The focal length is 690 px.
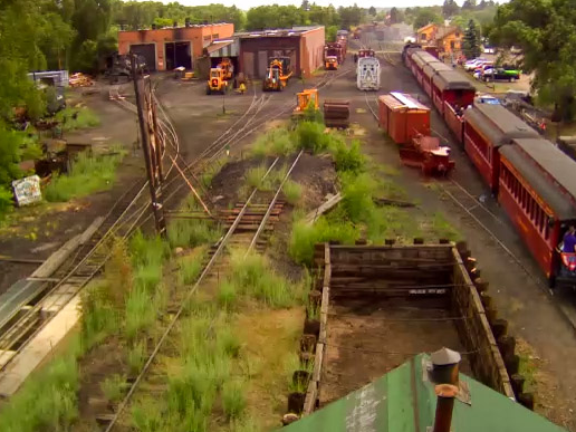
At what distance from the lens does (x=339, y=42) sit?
73.2m

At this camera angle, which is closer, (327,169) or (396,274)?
(396,274)

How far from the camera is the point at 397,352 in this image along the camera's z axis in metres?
12.1

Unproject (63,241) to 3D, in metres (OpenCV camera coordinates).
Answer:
(-6.27, 0.72, 19.39)

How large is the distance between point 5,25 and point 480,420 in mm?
21512

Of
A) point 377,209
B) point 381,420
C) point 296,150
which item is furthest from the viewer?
point 296,150

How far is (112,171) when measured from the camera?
2635 centimetres

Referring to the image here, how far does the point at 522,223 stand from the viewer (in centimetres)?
1728

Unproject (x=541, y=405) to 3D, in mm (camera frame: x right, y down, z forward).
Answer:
(4025, 3008, 10767)

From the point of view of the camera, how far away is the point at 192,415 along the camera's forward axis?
378 inches

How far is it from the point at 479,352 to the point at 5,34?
60.4 feet

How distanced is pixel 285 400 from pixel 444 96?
24886mm

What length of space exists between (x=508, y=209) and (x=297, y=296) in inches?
321

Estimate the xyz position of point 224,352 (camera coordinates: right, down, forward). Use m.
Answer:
(-1.05, 2.27, 11.48)

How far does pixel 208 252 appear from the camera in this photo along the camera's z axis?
1666cm

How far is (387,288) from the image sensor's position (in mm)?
13725

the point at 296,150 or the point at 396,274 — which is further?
the point at 296,150

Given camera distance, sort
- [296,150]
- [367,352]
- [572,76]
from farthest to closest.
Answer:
[572,76] → [296,150] → [367,352]

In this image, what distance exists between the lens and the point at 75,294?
1552cm

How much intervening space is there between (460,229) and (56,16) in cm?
1637

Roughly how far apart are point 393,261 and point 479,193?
10.3m

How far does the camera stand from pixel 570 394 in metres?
11.1
